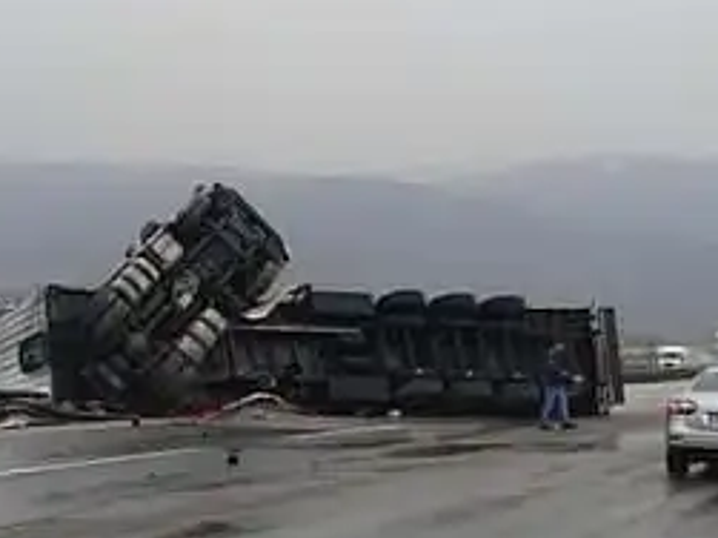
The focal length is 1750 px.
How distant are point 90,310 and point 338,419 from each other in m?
6.25

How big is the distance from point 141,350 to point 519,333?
9471 millimetres

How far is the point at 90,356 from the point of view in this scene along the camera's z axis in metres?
37.3

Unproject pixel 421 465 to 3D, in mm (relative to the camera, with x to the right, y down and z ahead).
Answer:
(874, 2728, 24303)

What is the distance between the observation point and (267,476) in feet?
70.9

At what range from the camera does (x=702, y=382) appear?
77.0 ft

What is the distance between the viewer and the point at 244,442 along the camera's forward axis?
2955cm

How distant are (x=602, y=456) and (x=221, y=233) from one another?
44.4ft

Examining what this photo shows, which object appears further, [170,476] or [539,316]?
[539,316]

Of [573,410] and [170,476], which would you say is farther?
[573,410]

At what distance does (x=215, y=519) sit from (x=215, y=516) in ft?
0.87

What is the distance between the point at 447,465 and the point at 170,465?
3.96 m

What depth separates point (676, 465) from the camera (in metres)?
23.1

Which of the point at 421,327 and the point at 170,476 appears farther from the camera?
the point at 421,327

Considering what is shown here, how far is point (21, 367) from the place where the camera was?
37.0m

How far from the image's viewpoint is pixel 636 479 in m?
22.3

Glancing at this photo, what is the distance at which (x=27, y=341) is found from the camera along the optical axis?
3709 centimetres

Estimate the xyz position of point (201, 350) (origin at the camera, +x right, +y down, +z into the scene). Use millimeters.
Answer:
(-3446, 1783, 38156)

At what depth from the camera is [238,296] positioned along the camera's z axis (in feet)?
129

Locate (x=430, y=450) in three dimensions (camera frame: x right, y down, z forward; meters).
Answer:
(1.14, 2.90, 27.89)

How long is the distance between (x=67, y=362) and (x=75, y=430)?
16.5 feet
